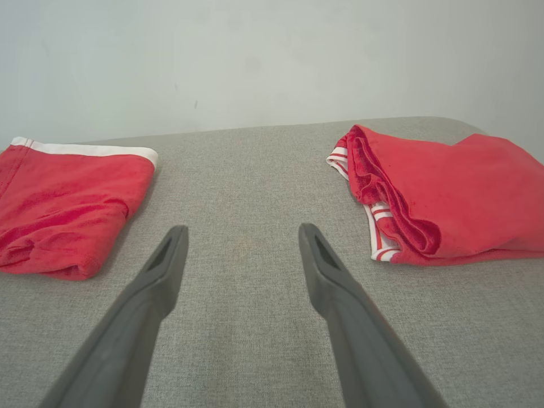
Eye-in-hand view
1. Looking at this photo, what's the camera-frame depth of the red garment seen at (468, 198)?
approximately 228 millimeters
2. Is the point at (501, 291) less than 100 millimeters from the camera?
no
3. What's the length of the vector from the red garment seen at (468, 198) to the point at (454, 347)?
approximately 119 millimeters
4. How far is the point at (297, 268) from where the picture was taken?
approximately 214 millimeters
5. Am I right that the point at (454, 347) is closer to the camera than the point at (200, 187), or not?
yes
